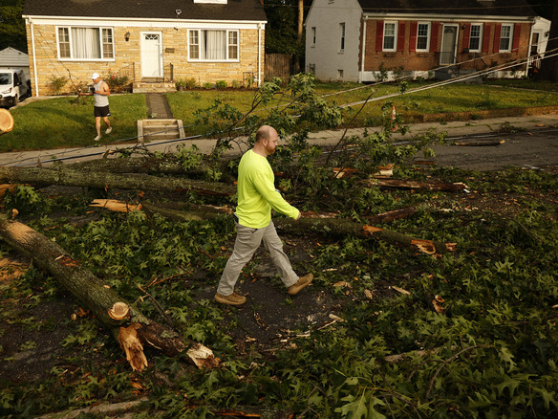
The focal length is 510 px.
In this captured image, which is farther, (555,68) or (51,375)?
(555,68)

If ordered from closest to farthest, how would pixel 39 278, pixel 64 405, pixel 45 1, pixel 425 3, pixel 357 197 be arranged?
pixel 64 405, pixel 39 278, pixel 357 197, pixel 45 1, pixel 425 3

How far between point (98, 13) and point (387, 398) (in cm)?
2619

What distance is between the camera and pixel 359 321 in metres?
5.06

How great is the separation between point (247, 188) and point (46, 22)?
24026 millimetres

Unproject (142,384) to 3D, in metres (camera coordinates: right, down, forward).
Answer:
(-1.11, 1.42, 4.12)

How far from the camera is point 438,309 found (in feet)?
17.1

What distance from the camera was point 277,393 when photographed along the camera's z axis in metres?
3.88

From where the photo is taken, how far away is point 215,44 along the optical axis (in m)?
27.1

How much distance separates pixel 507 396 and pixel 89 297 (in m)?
3.68

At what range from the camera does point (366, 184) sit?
8.59 metres

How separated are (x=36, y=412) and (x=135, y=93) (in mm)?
22981

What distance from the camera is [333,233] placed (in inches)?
277

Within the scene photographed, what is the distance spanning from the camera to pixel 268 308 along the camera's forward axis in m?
5.50

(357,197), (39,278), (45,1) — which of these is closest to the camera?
(39,278)

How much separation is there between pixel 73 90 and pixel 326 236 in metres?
22.0

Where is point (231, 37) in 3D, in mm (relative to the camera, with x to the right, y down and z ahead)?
(-2532, -9145, 27135)

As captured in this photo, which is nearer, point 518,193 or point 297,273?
point 297,273

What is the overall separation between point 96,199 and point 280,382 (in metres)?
5.05

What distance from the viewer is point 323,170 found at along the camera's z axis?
8.09m

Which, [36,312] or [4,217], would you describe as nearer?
[36,312]

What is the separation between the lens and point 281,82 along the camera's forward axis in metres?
8.35

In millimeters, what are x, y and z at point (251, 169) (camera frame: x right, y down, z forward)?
(-281, -406, 5219)
